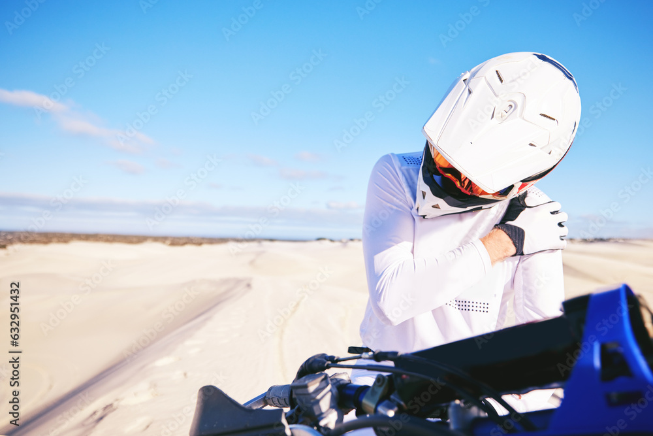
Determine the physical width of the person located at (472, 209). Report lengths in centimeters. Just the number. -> 38.6
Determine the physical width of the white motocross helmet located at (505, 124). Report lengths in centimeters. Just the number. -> 22.8
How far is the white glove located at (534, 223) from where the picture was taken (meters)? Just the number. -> 0.824
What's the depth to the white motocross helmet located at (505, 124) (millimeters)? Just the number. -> 760
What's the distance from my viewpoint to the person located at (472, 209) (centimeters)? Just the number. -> 87.3
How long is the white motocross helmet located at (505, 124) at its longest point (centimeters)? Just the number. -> 34.6
